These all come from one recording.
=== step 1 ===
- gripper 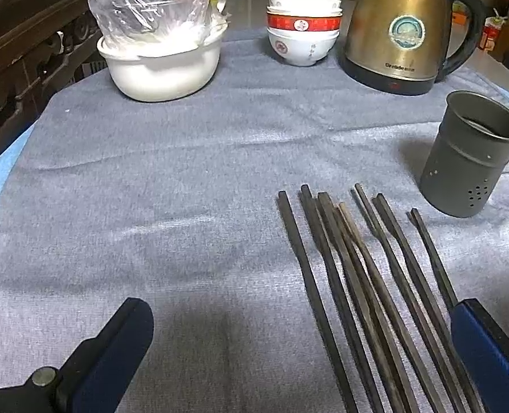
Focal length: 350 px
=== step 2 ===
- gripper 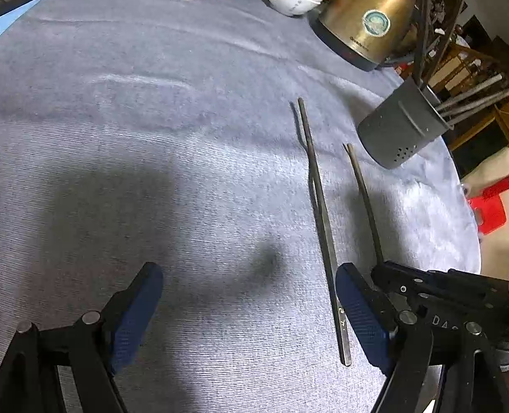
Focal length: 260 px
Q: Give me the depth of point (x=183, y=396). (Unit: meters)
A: 0.109
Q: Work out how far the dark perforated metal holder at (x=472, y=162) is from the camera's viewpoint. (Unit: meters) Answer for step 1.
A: 0.254
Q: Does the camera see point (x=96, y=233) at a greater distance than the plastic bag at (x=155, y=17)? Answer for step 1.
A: no
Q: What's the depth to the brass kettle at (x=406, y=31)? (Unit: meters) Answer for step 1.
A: 0.404
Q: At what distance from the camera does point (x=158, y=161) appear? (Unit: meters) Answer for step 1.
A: 0.358
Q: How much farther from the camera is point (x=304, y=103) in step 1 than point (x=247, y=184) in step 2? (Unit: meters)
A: 0.258
